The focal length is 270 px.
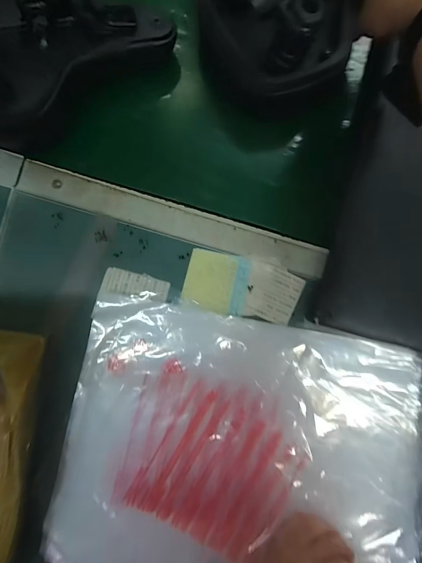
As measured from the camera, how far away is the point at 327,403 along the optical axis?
0.334 metres

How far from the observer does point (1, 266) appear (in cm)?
32.9

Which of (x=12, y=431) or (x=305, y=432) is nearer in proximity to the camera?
(x=12, y=431)

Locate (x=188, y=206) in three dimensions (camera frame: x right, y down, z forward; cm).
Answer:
(-2.8, -9.4, 34.1)

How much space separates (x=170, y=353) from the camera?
0.325 metres

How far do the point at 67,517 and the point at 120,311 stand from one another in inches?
9.83

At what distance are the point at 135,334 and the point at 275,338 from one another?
0.172m

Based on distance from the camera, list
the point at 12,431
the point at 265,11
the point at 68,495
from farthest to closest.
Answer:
1. the point at 68,495
2. the point at 265,11
3. the point at 12,431

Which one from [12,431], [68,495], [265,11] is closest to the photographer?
[12,431]

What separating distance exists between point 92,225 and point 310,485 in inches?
16.46

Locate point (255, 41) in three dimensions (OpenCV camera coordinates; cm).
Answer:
(4.9, -26.2, 29.9)

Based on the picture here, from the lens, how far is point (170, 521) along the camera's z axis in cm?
32.3

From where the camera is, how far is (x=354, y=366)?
1.107ft

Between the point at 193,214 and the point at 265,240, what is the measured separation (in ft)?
0.313

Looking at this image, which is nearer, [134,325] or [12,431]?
[12,431]

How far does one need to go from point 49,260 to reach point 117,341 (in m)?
0.132

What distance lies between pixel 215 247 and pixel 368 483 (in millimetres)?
350

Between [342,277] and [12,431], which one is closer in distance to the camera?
[12,431]

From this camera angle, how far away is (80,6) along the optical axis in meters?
0.286

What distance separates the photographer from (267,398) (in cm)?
33.7

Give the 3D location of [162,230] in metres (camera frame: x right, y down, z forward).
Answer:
(-0.059, -0.063, 0.337)

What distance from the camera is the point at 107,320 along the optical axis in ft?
1.064

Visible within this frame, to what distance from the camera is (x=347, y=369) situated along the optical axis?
1.110ft
